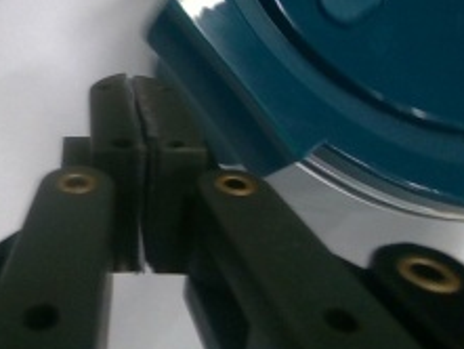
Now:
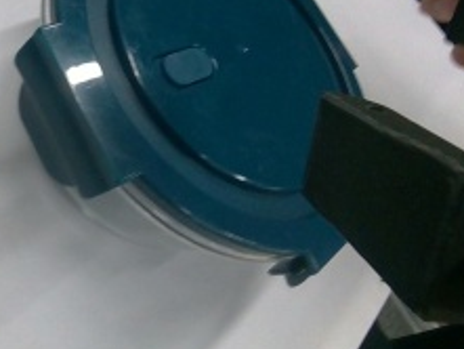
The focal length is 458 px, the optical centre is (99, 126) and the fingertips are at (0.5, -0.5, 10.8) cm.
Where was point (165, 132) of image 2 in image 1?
[342, 85]
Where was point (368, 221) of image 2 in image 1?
out of view
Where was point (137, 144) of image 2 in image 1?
[313, 106]
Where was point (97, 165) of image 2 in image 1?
[268, 138]
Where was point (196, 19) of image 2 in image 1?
out of view
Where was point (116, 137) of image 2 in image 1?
[286, 103]
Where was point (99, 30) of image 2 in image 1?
out of view
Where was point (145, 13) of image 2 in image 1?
out of view
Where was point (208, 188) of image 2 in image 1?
[407, 142]
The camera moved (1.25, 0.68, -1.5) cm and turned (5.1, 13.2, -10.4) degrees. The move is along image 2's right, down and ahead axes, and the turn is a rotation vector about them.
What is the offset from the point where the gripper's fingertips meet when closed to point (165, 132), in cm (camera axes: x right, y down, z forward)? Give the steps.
Same point in image 1: (342, 85)
Lens distortion: small
Corrected for the turn = (342, 85) rotated by (-5.1, -13.2, 10.4) degrees = (219, 159)
Parallax in x = 219 - 165 = 54 px
Pixels from centre = 219 - 99 = 120 px
Depth = (focal length × move right - pixels from centre × move ahead) / parallax = (458 × 1.25 - 120 × (-1.5)) / 54 = (572.5 - (-180)) / 54 = 752.5 / 54 = 13.9 cm
Right of the camera = (x - centre x) × depth / focal length = (165 - 99) × 13.9 / 458 = 2.0 cm
Down from the camera = (y - centre y) × depth / focal length = (132 - 126) × 13.9 / 458 = 0.2 cm
From the fingertips = (right, down, depth) - fingertips = (2.0, 0.2, 13.9) - (0.5, -0.5, 10.8) = (1.5, 0.7, 3.1) cm
Between the fingers? no
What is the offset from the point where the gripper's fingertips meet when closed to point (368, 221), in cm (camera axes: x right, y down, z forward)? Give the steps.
Same point in image 1: out of view, so can't triangulate
Depth by eye ≈ 8.3 cm
Right of the camera = (x - centre x) × depth / focal length = (368 - 99) × 8.3 / 458 = 4.9 cm
Down from the camera = (y - centre y) × depth / focal length = (221 - 126) × 8.3 / 458 = 1.7 cm
From the fingertips = (right, down, depth) - fingertips = (4.9, 1.7, 8.3) - (0.5, -0.5, 10.8) = (4.4, 2.2, -2.5) cm
Between the fingers? maybe
